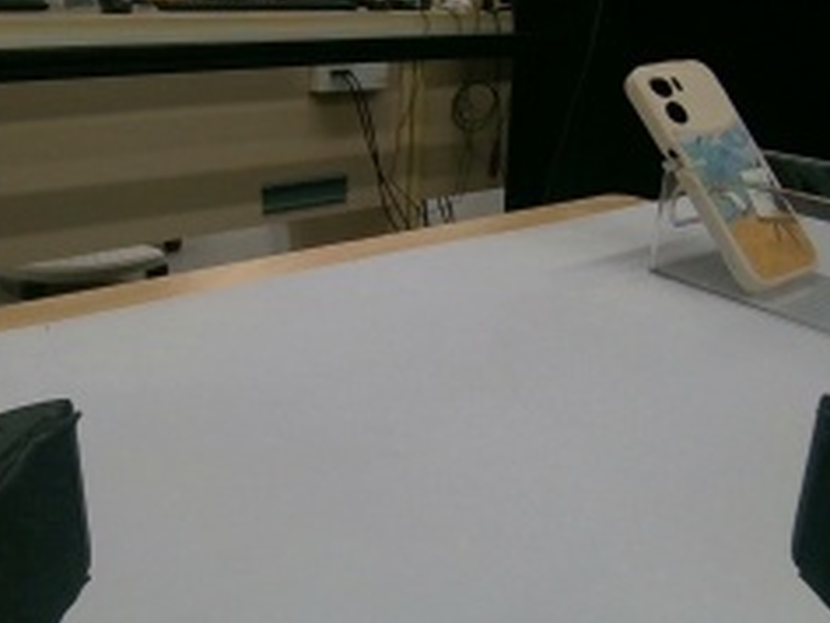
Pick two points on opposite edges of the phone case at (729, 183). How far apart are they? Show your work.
Actual span ≈ 16.7 cm
Edge pixels: (659, 63), (786, 281)
Apparent span = √((786 − 659)² + (281 − 63)²) = 252 px
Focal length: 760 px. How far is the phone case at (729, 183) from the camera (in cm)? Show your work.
Distance from the camera = focal length × actual span ÷ apparent span = 760 × 16.7 ÷ 252 = 50.4 cm
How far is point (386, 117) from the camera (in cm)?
169.2
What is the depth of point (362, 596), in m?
0.24
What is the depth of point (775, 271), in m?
0.47
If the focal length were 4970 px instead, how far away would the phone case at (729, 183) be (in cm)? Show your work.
Distance from the camera = focal length × actual span ÷ apparent span = 4970 × 16.7 ÷ 252 = 329.4 cm
